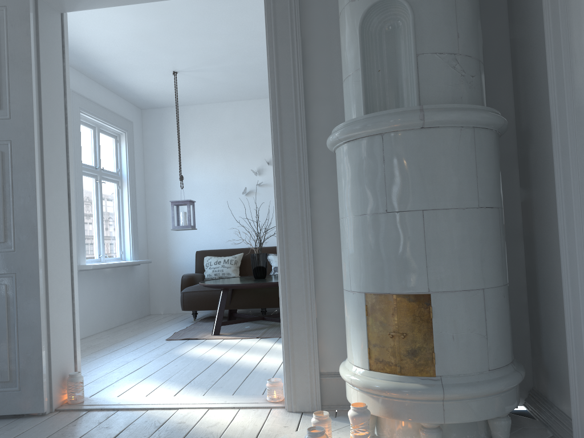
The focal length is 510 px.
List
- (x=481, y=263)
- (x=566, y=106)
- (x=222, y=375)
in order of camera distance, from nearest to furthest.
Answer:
(x=566, y=106)
(x=481, y=263)
(x=222, y=375)

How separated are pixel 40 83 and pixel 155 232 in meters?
4.18

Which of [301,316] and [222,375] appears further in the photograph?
[222,375]

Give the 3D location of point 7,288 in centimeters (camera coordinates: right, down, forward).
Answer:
(-153, 32, 271)

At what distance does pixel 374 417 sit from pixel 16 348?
1909mm

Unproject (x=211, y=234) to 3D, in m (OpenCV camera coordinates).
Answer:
(-1.07, 0.08, 6.78)

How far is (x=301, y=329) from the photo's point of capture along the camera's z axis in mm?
2555

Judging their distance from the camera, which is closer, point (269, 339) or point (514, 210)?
point (514, 210)

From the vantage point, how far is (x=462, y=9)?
2.04 m

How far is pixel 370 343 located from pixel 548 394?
904mm

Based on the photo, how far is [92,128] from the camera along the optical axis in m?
5.72

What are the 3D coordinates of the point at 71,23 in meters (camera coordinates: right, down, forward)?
(-1.87, -1.73, 4.28)

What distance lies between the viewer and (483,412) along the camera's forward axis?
6.23 ft

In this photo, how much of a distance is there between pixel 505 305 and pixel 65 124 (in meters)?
2.64

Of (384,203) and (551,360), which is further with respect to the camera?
(551,360)

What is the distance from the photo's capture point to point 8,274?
2708 mm

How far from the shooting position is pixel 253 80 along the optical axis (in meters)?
6.00

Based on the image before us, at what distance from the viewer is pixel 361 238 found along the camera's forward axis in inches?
81.3

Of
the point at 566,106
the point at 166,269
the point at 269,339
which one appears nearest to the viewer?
the point at 566,106

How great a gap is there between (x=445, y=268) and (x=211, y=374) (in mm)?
2033

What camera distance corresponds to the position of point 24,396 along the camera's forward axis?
2.68 m

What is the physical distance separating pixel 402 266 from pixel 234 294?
156 inches

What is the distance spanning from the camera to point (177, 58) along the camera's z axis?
5185mm
